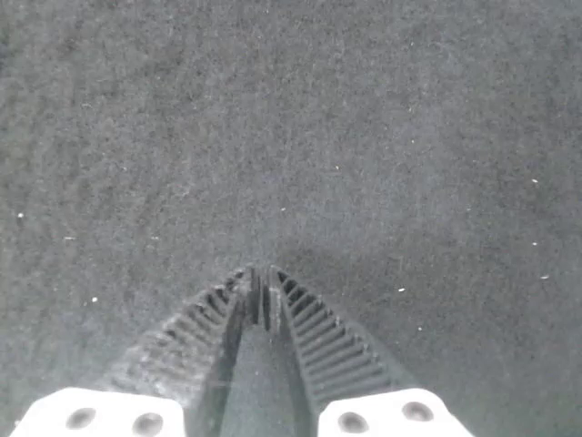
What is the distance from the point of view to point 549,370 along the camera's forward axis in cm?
14.0

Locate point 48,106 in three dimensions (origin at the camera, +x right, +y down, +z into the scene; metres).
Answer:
(-0.084, -0.038, 0.147)

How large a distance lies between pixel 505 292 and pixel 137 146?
137 mm

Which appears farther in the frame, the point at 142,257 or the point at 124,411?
the point at 142,257

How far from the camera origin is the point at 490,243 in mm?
143

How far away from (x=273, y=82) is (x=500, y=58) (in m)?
0.082

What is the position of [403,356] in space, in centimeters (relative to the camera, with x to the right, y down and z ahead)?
(4.0, 4.9, 14.1)

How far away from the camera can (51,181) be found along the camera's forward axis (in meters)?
0.144

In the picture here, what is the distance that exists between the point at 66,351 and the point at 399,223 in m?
0.121

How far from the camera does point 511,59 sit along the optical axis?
0.485 feet

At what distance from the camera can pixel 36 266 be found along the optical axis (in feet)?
0.463

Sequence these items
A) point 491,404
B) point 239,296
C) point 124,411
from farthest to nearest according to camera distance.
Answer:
1. point 491,404
2. point 239,296
3. point 124,411

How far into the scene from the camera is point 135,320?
5.50 inches

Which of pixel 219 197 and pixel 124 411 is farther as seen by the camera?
pixel 219 197

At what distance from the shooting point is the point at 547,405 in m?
0.140

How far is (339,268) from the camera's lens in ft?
0.464

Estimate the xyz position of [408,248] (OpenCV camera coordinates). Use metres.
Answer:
(0.043, 0.012, 0.143)

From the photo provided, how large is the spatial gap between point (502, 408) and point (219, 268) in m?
0.107

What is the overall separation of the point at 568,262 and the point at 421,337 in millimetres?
57

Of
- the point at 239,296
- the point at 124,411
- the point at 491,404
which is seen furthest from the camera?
the point at 491,404

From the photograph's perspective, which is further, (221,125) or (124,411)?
(221,125)

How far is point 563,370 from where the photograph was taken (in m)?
0.140

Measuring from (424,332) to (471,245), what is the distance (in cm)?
3.4
